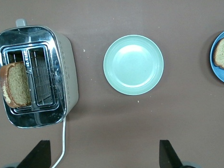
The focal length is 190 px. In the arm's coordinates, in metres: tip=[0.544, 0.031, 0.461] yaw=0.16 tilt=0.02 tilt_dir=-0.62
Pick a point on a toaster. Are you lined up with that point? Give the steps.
Toaster: at (66, 72)
Spot straight below the gripper: (112, 78)
Gap right in the image ≈ -0.119 m
Gap up in the image ≈ 0.037 m
Image right, in the arm's axes = (cos(yaw), sin(yaw)) = (cos(0.16), sin(0.16)) = (0.987, 0.159)
Image up, in the arm's axes = (-sin(yaw), cos(yaw)) = (-0.159, 0.987)
Move = gap right · image right + gap up · image up = -0.119 · (0.987, 0.159) + 0.037 · (-0.159, 0.987) = (-0.123, 0.018) m
Goal = tip + move = (0.544, 0.031) + (-0.123, 0.018) = (0.421, 0.049) m
Distance to move = √((-0.123)² + 0.018²) = 0.124 m
Lined up (within 0.02 m)? 0.124 ≥ 0.02, so no
